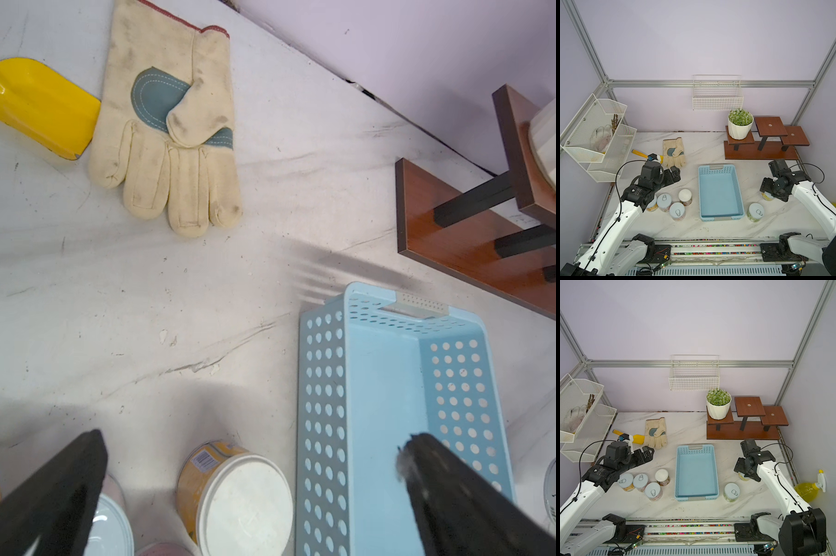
Measured from the camera, the yellow trowel at pixel x=33, y=100 is 26.6 cm away.
Laterally, the yellow trowel at pixel x=33, y=100 lies away from the gripper tips by 19.2 cm to the left.
In the gripper's frame, the yellow trowel at pixel x=33, y=100 sits relative to its pointing line, up or down, at 9.1 cm up.
